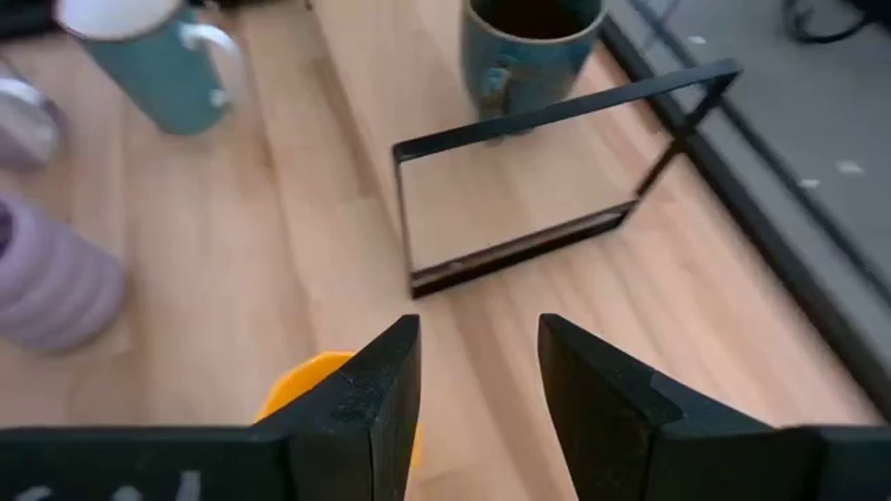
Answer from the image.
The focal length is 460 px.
Trading the positions of the ribbed purple mug at (x=60, y=273) and the dark teal mug at (x=521, y=82), which of them, the dark teal mug at (x=521, y=82) or the ribbed purple mug at (x=60, y=273), moves to the right?
=> the ribbed purple mug
Suppose the ribbed purple mug at (x=60, y=273) leans over sideways onto the dark teal mug at (x=521, y=82). Which side of the ribbed purple mug at (x=60, y=273) should be propped, left or right, camera's view?
=> right
If this photo were flipped upside down, would the dark teal mug at (x=521, y=82) appear below the ribbed purple mug at (x=60, y=273)?
=> yes
